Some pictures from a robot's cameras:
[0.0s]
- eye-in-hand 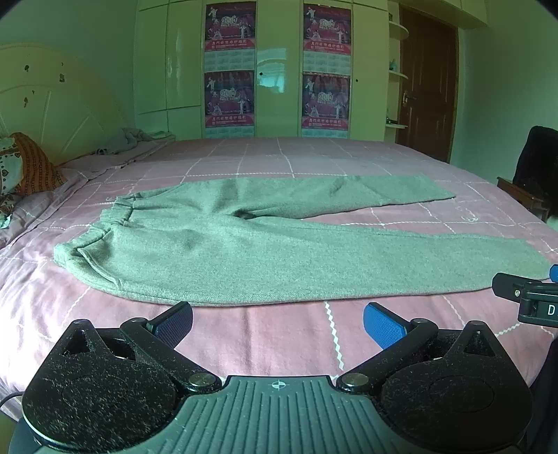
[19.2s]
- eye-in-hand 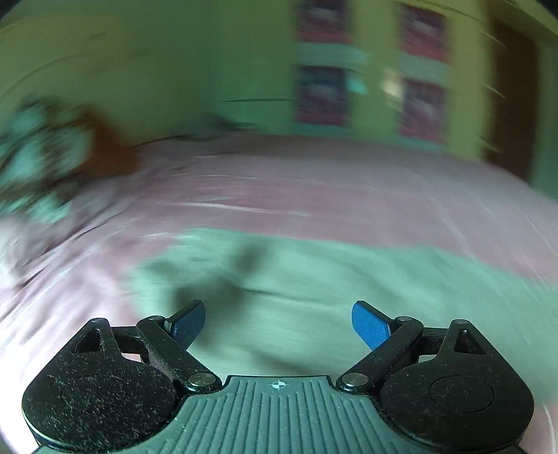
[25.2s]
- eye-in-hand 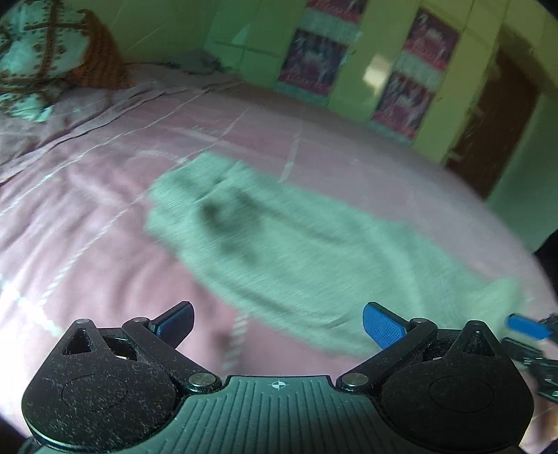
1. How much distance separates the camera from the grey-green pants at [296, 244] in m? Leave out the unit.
0.28
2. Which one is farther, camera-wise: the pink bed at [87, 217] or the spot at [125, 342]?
pink bed at [87, 217]
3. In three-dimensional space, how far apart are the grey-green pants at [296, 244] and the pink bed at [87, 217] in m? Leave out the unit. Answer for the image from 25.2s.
0.23
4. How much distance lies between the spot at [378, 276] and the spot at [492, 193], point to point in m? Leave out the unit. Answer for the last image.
3.84
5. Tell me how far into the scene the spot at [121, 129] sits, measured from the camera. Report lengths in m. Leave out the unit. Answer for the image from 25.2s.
0.40
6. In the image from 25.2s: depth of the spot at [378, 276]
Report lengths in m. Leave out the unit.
0.29
